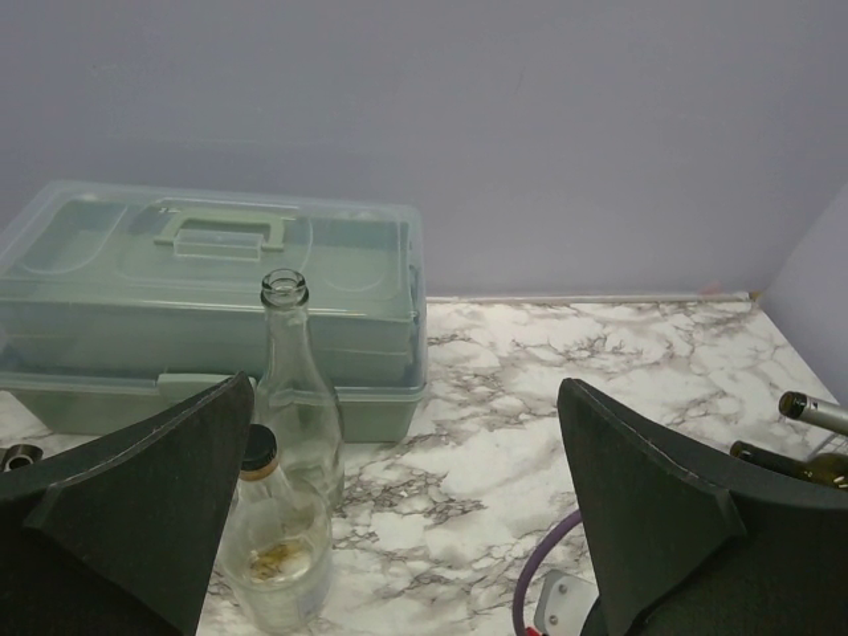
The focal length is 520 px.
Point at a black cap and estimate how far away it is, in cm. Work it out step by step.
Location: (260, 451)
Endpoints: (256, 469), (266, 427)
Size in pixels = sqrt((266 - 256)**2 + (469 - 427)**2) = 43 px
True size ~ 2.6 cm
Distance from the camera = focal length * true size / size in pixels = 520 * 2.6 / 43 = 31.4 cm
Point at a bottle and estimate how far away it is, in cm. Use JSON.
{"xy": [296, 398], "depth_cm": 41.3}
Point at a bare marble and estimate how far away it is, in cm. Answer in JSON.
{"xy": [448, 506], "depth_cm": 56.6}
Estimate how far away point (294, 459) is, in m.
0.452
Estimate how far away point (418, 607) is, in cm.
49.0
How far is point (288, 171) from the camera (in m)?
0.629
